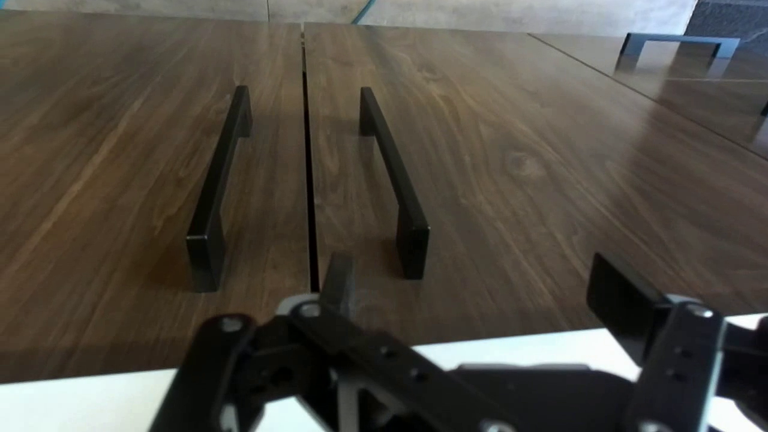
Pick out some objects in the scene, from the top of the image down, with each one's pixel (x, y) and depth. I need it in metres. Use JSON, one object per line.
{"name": "brown wooden cabinet", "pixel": [110, 126], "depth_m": 0.370}
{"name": "brown wooden cabinet", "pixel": [525, 161], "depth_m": 0.373}

